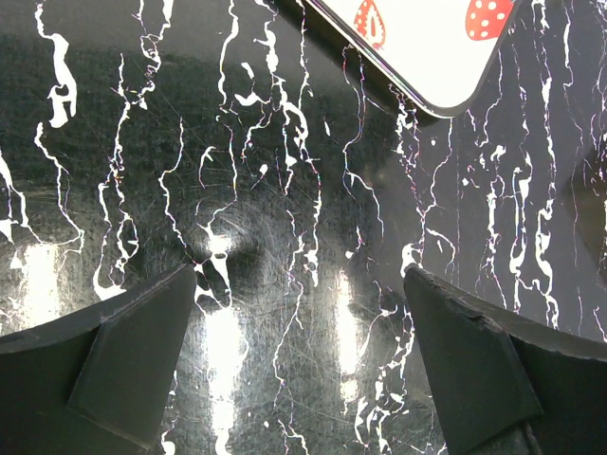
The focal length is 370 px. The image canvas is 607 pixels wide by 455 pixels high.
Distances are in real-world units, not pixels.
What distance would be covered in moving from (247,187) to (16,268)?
13.7cm

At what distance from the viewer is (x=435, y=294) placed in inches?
4.70

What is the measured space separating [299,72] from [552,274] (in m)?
0.328

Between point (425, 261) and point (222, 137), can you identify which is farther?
point (425, 261)

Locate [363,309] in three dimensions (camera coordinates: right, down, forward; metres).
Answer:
(0.046, 0.061, 0.287)

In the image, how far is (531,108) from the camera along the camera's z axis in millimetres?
371

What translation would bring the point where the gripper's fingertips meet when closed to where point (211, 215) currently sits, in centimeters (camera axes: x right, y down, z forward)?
(-5.8, -2.9, 9.1)

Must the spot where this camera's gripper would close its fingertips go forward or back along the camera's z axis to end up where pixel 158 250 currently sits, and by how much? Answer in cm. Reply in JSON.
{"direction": "forward", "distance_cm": 7.7}

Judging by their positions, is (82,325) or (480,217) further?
(480,217)

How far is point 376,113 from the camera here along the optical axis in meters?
0.293

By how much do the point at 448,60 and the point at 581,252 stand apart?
10.38 inches

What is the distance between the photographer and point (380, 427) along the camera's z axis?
0.959ft

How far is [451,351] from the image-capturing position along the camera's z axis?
10.6cm

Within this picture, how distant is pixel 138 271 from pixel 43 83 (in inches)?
4.60

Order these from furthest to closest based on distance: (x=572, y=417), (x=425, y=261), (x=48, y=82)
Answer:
(x=425, y=261), (x=48, y=82), (x=572, y=417)

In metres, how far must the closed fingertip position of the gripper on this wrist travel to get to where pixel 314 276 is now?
0.121

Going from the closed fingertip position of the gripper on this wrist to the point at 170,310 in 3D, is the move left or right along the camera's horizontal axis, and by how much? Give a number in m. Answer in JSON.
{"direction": "left", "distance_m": 0.043}

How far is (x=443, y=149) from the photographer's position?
1.055 feet

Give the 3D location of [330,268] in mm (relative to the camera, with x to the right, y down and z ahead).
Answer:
(19, 28, 275)

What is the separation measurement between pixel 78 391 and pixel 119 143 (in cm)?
17.9

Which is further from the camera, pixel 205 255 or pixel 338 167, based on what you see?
pixel 338 167

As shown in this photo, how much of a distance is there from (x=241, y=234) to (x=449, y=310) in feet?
0.540

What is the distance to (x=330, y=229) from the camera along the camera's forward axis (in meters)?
0.275

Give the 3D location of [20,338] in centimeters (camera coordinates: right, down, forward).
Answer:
(-5.8, 2.2, 7.4)

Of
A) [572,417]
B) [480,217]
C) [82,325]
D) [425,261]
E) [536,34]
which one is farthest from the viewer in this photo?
[536,34]

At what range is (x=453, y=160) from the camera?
12.84 inches

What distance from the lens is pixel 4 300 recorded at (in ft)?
0.639
